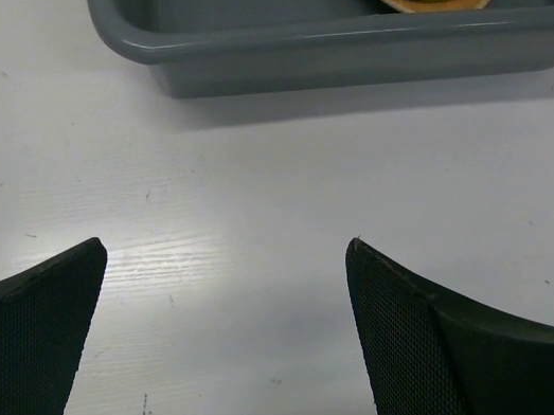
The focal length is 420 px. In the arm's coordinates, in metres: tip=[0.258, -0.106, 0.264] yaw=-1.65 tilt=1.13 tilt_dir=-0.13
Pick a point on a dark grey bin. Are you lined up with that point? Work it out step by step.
Dark grey bin: pixel (224, 16)
Going straight down, the gripper lands at: (207, 280)
Gap right in the image ≈ 0.010 m
Gap up in the image ≈ 0.278 m
Image right, in the arm's axes = (cos(yaw), sin(yaw)) = (cos(-1.65), sin(-1.65)) = (-0.079, -0.997)
Image up, in the arm's axes = (-sin(yaw), cos(yaw)) = (0.997, -0.079)
Move = gap right * image right + gap up * image up = 0.010 * (-0.079, -0.997) + 0.278 * (0.997, -0.079) = (0.276, -0.032) m
Goal = tip + move = (0.258, -0.106) + (0.276, -0.032) = (0.534, -0.138) m
Distance to move = sqrt(0.276^2 + (-0.032)^2) = 0.278 m
Lined up (within 0.02 m)? 0.278 >= 0.02, so no
